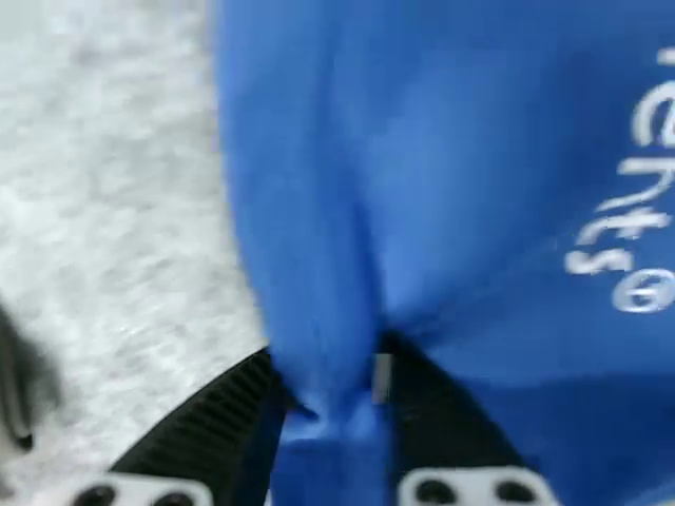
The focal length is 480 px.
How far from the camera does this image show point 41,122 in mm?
64

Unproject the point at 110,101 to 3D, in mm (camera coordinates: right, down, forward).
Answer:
(-28, -19, 62)

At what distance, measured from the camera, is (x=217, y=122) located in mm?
65

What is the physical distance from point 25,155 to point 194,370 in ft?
0.16

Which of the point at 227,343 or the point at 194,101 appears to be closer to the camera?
the point at 194,101

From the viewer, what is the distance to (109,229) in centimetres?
7.4

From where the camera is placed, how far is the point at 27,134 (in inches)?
2.58

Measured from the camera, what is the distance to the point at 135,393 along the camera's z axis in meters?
0.10

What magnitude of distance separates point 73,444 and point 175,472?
0.04m

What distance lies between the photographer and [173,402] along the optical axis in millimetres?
103

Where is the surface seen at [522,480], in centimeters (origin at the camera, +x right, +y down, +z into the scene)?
(3.1, 3.6, 7.5)

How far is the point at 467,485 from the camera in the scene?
0.07 m

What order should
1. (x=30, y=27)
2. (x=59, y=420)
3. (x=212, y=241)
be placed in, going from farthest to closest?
(x=59, y=420) → (x=212, y=241) → (x=30, y=27)

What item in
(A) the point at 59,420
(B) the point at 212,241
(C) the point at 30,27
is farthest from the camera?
(A) the point at 59,420

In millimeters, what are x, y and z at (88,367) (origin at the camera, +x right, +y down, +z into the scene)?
(-46, 23, 94)

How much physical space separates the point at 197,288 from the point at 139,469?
33 mm

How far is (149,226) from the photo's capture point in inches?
2.91

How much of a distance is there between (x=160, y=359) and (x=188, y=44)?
0.197ft

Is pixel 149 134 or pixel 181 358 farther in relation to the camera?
pixel 181 358

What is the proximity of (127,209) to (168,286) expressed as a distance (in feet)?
0.05

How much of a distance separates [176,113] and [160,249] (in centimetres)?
2.3

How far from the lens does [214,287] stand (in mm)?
83

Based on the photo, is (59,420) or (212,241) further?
(59,420)
